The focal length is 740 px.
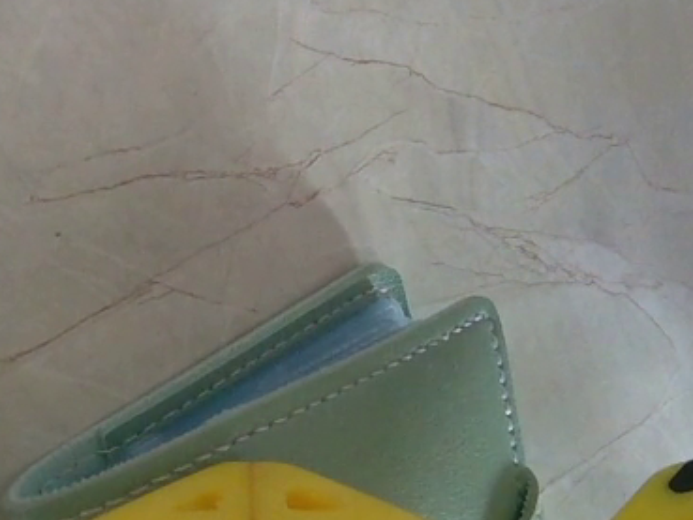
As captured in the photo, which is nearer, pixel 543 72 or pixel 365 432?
pixel 365 432

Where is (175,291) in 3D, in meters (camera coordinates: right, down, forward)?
(-0.025, 0.005, 0.104)

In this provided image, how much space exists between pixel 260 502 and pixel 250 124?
0.058 meters

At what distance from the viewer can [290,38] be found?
0.386 ft

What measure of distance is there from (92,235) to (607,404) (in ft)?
0.446

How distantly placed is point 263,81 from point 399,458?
61 mm

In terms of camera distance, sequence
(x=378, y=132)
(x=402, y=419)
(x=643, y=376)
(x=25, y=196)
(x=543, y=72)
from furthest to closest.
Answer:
(x=643, y=376)
(x=543, y=72)
(x=378, y=132)
(x=402, y=419)
(x=25, y=196)

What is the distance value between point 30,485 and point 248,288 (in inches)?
1.65

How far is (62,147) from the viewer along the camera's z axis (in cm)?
9.2

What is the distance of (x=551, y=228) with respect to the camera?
0.169 metres

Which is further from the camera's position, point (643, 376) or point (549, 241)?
point (643, 376)

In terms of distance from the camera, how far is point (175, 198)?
10.4cm

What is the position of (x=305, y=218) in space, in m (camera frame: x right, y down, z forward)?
(-0.007, -0.007, 0.120)

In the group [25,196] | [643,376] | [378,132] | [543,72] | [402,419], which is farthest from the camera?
[643,376]

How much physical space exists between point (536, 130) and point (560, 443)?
69 millimetres

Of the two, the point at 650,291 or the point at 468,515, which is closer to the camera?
the point at 468,515

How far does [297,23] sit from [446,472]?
0.075 m

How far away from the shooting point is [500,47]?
156 millimetres

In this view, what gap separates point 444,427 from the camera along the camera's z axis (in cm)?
11.7

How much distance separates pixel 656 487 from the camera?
11.9 cm

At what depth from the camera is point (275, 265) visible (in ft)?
0.382

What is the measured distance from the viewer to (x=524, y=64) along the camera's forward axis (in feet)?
0.530

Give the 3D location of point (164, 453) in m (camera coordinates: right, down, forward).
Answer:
(-0.022, 0.023, 0.088)
